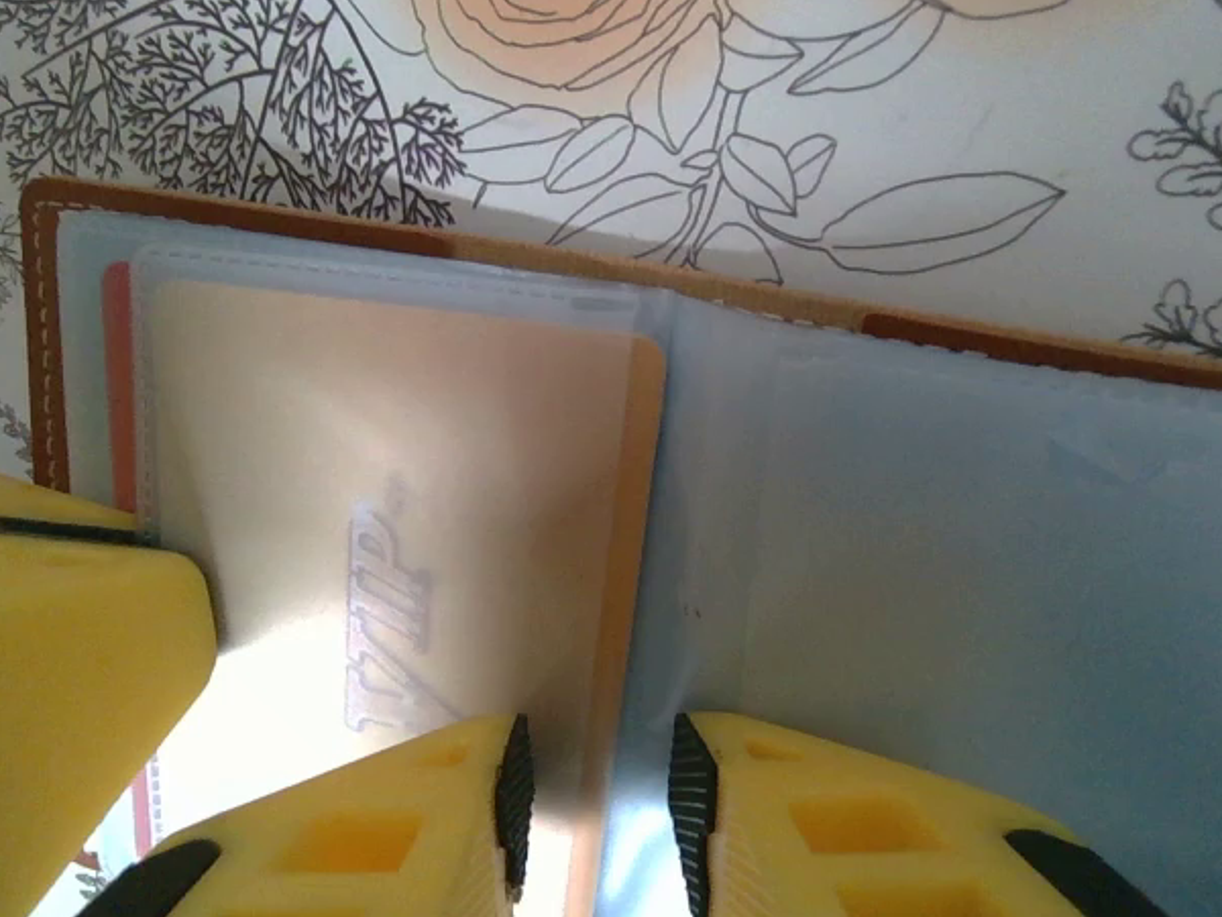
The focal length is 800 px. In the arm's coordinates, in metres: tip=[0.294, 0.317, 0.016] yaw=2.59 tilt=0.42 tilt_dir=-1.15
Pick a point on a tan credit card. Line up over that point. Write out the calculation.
Tan credit card: pixel (404, 490)
Going straight down, the gripper lands at: (608, 746)
Gap right in the image ≈ -0.019 m
Gap up in the image ≈ 0.032 m
Image right, in the arm's axes = (cos(yaw), sin(yaw)) = (cos(2.59), sin(2.59)) = (-0.852, 0.524)
Image up, in the arm's axes = (-sin(yaw), cos(yaw)) = (-0.524, -0.852)
Move = gap right · image right + gap up · image up = -0.019 · (-0.852, 0.524) + 0.032 · (-0.524, -0.852) = (-0.001, -0.037) m
Target = tip + move = (0.294, 0.317) + (-0.001, -0.037) = (0.293, 0.280) m
Length of the move = √((-0.001)² + (-0.037)²) = 0.037 m
Lined up before the move (within 0.02 m)? 0.037 ≥ 0.02, so no
